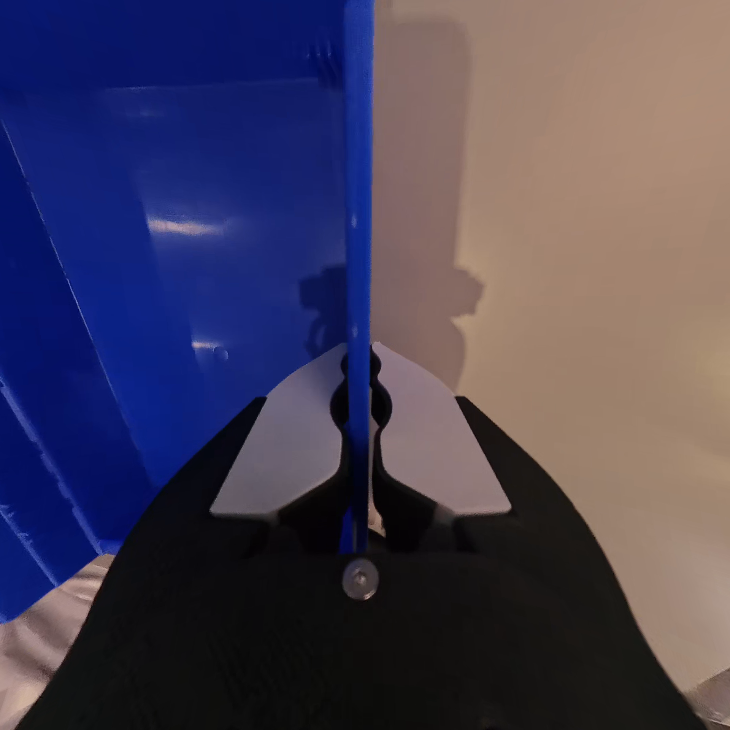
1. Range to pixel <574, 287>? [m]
0.153m
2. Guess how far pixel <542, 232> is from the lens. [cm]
14.4cm
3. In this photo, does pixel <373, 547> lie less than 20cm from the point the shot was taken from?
no
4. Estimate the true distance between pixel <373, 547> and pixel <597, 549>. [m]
0.219m
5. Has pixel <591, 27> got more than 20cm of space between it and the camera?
no
